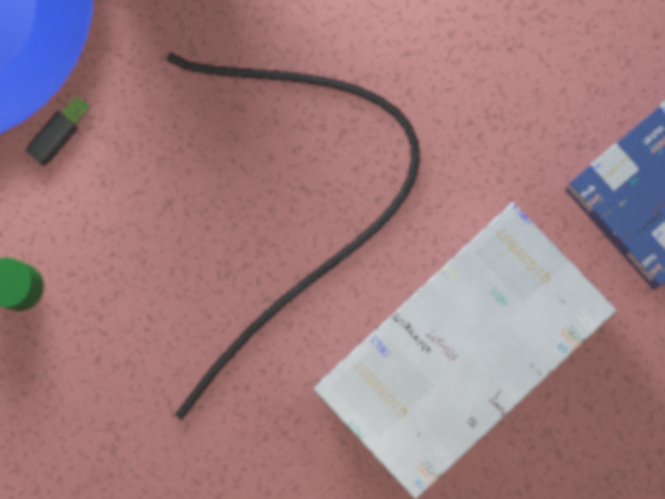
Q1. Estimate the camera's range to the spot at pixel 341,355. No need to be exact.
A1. around 1.07m

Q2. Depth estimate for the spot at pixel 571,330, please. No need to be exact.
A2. around 1.00m

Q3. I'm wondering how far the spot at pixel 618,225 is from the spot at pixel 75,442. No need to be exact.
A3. around 0.37m

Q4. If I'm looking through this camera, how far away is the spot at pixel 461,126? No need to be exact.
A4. around 1.08m

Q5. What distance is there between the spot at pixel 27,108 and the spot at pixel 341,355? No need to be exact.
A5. around 0.26m

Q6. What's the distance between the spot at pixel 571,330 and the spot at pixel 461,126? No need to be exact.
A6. around 0.16m

